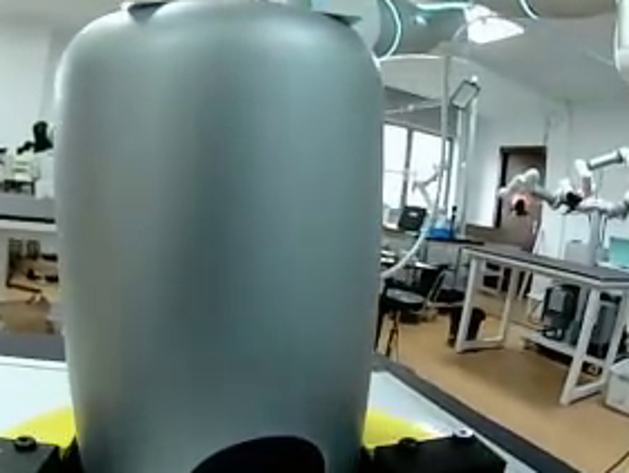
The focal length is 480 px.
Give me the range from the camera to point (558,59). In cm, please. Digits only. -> 416
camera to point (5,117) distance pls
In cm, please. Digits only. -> 402
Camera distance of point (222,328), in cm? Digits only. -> 7
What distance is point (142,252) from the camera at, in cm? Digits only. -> 6
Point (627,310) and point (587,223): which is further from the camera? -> point (587,223)
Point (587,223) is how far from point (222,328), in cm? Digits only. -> 615
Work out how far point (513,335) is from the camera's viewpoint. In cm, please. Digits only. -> 400
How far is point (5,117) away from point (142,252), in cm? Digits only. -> 519
